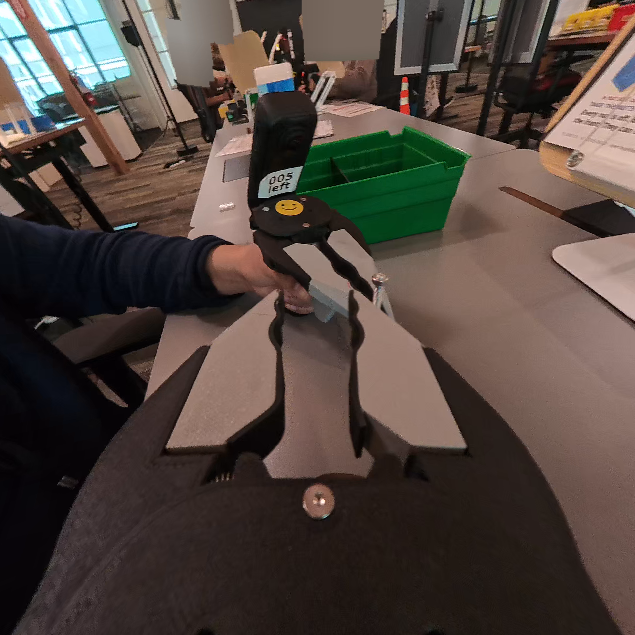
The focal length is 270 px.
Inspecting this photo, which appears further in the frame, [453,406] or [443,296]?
[443,296]

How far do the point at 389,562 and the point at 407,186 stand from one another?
0.384 metres

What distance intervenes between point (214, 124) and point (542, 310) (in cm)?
384.2

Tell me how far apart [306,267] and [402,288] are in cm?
17.1

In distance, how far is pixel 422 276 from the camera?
0.345 meters

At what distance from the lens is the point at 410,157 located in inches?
18.78

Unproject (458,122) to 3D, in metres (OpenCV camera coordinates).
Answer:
(1.849, -2.566, 3.500)

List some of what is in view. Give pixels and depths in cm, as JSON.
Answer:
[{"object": "bolt", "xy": [379, 286], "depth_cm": 18.4}, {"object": "green divided bin", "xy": [394, 195], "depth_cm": 35.4}]

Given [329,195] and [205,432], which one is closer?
[205,432]

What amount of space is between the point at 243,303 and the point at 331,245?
0.185 meters

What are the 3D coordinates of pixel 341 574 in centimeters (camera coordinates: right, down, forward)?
(0.4, 4.0, 4.1)

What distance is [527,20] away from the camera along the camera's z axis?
0.691 meters

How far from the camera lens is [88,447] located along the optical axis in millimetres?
284

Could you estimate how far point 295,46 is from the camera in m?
3.812

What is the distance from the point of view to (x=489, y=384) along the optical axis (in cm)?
23.1

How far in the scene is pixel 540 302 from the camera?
0.287 meters

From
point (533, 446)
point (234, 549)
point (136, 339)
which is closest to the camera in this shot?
point (234, 549)

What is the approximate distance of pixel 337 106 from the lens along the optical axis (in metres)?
1.319
